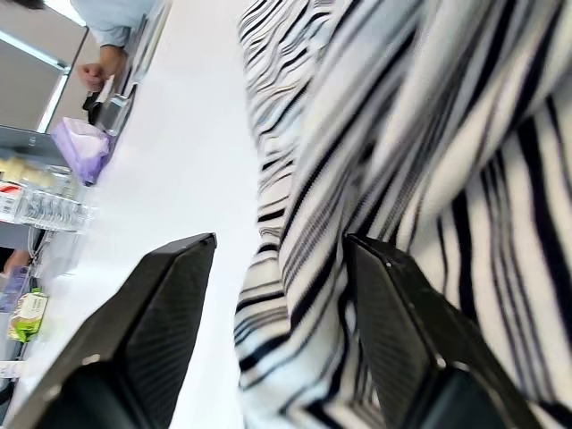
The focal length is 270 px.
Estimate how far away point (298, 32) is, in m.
0.164
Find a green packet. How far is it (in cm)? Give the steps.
Location: (24, 323)
Edge pixels: (13, 311), (41, 319)
Size in the image = sqrt((41 - 13)^2 + (319 - 311)^2) = 29 px
Physical size: about 5.8 cm
Distance from the camera = focal length * physical size / size in the image = 270 * 5.8 / 29 = 54.0 cm
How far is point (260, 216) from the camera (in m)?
0.136
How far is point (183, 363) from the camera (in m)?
0.075
